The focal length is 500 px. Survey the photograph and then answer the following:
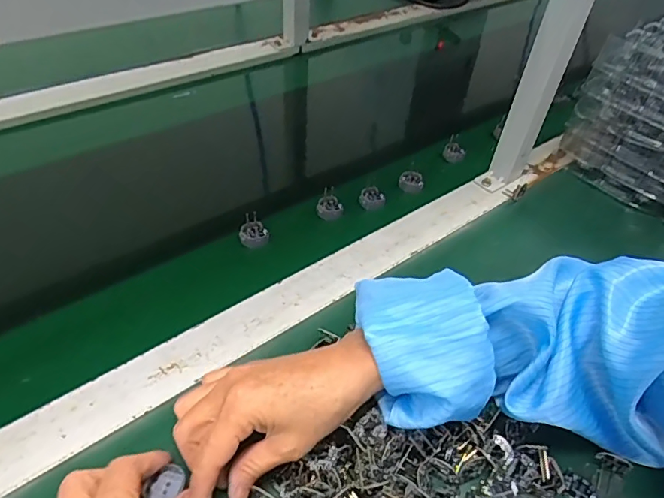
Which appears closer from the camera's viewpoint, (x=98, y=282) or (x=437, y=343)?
(x=437, y=343)

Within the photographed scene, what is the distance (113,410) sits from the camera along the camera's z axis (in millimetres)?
369

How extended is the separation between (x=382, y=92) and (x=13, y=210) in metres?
0.74

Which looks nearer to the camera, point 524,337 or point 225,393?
point 225,393

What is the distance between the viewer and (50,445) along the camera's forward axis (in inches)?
13.62

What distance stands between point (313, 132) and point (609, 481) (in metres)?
0.95

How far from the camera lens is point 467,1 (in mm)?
989

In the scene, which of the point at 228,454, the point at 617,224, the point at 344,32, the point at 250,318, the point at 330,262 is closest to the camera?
the point at 228,454

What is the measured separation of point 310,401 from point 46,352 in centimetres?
25.0

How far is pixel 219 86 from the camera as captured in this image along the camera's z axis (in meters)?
0.77

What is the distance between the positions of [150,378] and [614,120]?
22.00 inches

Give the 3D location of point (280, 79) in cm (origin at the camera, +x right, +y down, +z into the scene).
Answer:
(-8.2, -27.0, 82.6)

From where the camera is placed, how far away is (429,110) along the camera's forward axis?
1.14 m

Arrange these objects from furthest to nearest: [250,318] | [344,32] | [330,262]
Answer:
[344,32], [330,262], [250,318]

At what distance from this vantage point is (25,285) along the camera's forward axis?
0.67 m

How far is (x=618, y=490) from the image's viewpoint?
1.116ft

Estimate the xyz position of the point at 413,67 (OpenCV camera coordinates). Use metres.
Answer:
(0.168, -0.371, 1.045)

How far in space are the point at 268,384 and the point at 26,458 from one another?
0.602 feet

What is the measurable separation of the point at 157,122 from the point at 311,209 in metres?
0.26

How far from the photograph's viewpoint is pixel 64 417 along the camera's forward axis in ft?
1.19

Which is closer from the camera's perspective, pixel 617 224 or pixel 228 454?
pixel 228 454

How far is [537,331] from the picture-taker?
13.86 inches

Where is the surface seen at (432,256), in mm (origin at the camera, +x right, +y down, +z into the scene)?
(106, 9, 517)
